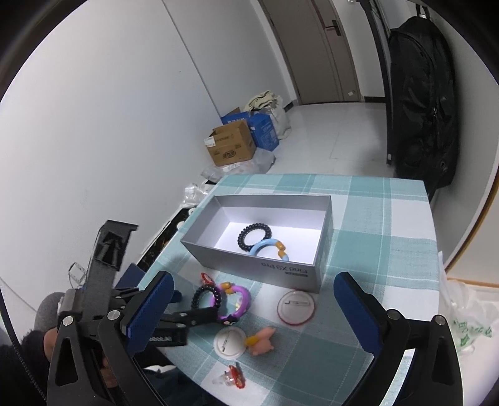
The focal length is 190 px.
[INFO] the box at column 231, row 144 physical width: 28 centimeters
